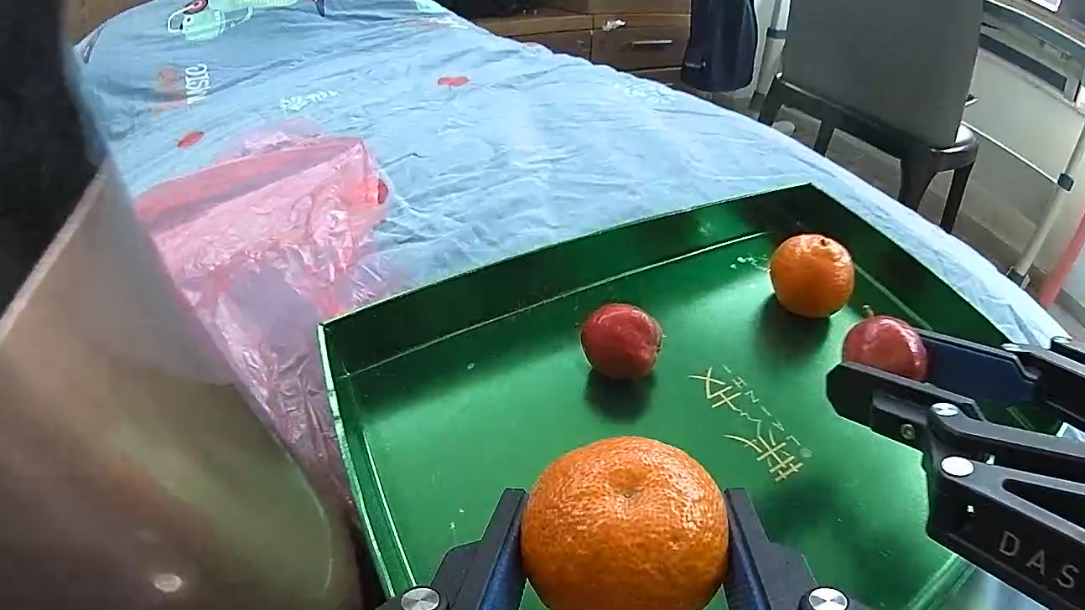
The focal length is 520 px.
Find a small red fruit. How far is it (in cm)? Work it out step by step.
Pixel: (619, 339)
Edge pixels: (581, 328), (657, 353)
Apparent size = sqrt((657 - 581)^2 + (353 - 328)^2) = 80 px
Real size: about 3.3 cm
Depth = focal length * real size / apparent size = 520 * 3.3 / 80 = 21.4 cm
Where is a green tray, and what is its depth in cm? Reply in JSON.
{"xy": [460, 385], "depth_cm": 21.9}
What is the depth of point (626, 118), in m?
0.435
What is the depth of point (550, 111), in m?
0.447
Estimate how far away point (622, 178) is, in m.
0.345
